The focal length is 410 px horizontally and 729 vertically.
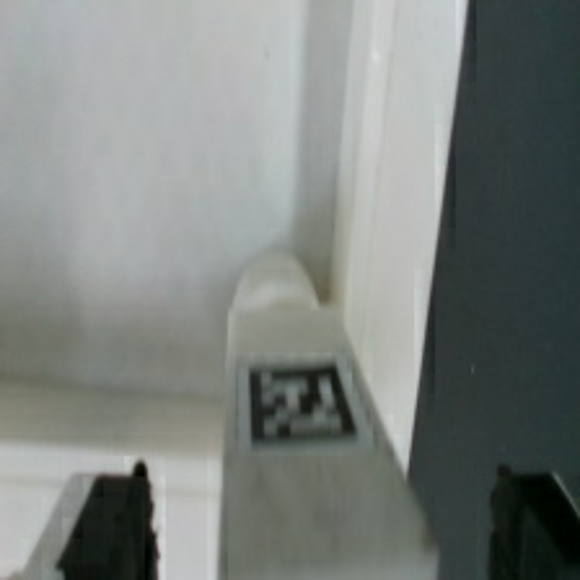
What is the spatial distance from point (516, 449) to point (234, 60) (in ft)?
0.492

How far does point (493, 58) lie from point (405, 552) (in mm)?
126

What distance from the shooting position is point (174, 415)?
147 millimetres

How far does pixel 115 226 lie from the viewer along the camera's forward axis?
14.4cm

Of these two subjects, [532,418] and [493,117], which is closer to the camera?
[493,117]

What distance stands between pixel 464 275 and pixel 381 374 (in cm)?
5.2

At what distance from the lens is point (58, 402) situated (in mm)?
143

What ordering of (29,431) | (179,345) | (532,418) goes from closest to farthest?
(29,431) < (179,345) < (532,418)

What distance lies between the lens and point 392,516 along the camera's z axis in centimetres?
6.8

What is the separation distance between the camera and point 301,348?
104 millimetres

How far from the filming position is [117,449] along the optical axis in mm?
132

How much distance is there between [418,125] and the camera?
12.5 cm

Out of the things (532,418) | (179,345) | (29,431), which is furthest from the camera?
(532,418)

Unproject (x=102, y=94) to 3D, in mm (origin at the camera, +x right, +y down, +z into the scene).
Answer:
(-64, -36, 136)

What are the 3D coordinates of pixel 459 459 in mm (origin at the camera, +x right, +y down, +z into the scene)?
(72, 42, 178)

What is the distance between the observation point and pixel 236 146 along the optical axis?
144 millimetres

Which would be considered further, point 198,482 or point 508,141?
point 508,141

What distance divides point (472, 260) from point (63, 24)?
15.5 cm

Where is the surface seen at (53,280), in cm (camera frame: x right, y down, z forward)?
(-8.5, -0.1, 14.4)

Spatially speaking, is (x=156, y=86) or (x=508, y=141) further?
(x=508, y=141)

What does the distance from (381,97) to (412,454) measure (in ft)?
0.305

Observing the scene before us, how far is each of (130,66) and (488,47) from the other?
12.7cm

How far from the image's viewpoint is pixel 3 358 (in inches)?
5.76
